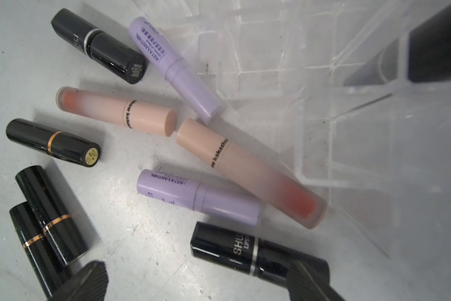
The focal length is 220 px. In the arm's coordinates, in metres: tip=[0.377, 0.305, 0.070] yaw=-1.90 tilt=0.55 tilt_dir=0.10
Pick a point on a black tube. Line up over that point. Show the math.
Black tube: pixel (244, 250)
Spot straight below the gripper: (211, 243)
Offset right in the image: about 0.019 m
Offset up in the image: about -0.003 m
Image right, in the arm's axes = (cos(yaw), sin(yaw)) = (cos(-1.90), sin(-1.90)) = (-0.323, -0.946)
Image up, in the arm's axes = (-sin(yaw), cos(yaw)) = (0.946, -0.323)
Move = offset right * image right + offset up * image up = 0.019 * (-0.323, -0.946) + (-0.003) * (0.946, -0.323) = (-0.009, -0.017) m
Goal = tip + move = (0.377, 0.305) + (-0.009, -0.017) = (0.368, 0.288) m
Length of the move = sqrt((-0.009)^2 + (-0.017)^2) = 0.019 m
Lined up to begin with (within 0.02 m)? 0.019 < 0.02, so yes
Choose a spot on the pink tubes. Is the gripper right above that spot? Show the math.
Pink tubes: pixel (127, 114)
Spot straight below the gripper: (211, 243)
Offset right in the image: about -0.058 m
Offset up in the image: about 0.074 m
Image right, in the arm's axes = (cos(yaw), sin(yaw)) = (cos(-1.90), sin(-1.90)) = (-0.323, -0.946)
Image up, in the arm's axes = (-sin(yaw), cos(yaw)) = (0.946, -0.323)
Move = offset right * image right + offset up * image up = -0.058 * (-0.323, -0.946) + 0.074 * (0.946, -0.323) = (0.089, 0.031) m
Goal = tip + move = (0.377, 0.305) + (0.089, 0.031) = (0.466, 0.336) m
Length of the move = sqrt(0.089^2 + 0.031^2) = 0.094 m
Lined up (within 0.02 m)? 0.094 >= 0.02, so no
